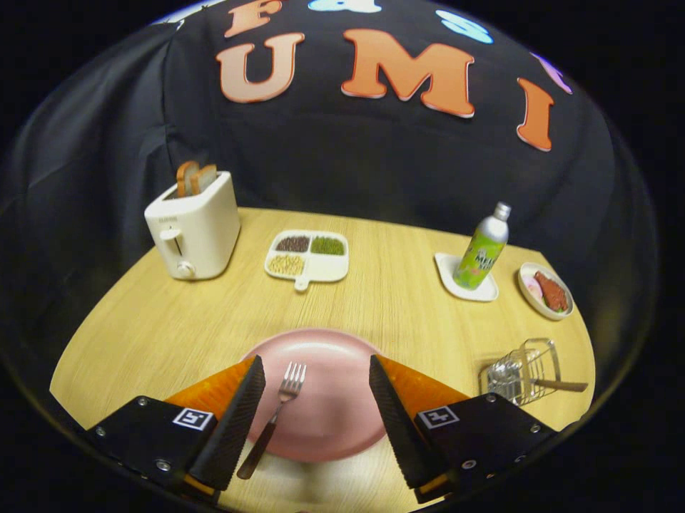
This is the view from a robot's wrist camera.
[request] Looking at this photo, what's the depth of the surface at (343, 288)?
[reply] 41.6 centimeters
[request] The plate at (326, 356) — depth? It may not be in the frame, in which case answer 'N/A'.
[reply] 28.4 centimeters
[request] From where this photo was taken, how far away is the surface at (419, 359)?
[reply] 29.8 centimeters
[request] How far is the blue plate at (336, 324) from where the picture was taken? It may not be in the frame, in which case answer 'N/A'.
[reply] N/A
